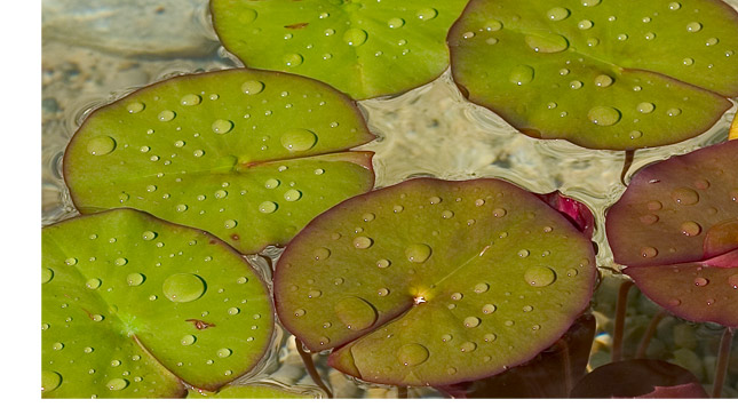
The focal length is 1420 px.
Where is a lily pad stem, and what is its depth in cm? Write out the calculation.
Position in the image: (620, 319)
Opposite edges: (615, 361), (625, 280)
Apparent size = sqrt((625 - 615)^2 + (361 - 280)^2) = 82 px
True size: about 3.2 cm
Distance from the camera = focal length * true size / apparent size = 1420 * 3.2 / 82 = 55.4 cm
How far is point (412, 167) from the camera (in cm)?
60.7
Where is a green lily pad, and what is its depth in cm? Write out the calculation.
Position in the image: (434, 281)
Opposite edges: (276, 295), (594, 268)
Apparent size = sqrt((594 - 276)^2 + (295 - 268)^2) = 319 px
True size: about 11.9 cm
Distance from the camera = focal length * true size / apparent size = 1420 * 11.9 / 319 = 53.0 cm
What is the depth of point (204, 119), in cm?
60.1
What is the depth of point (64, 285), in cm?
54.2
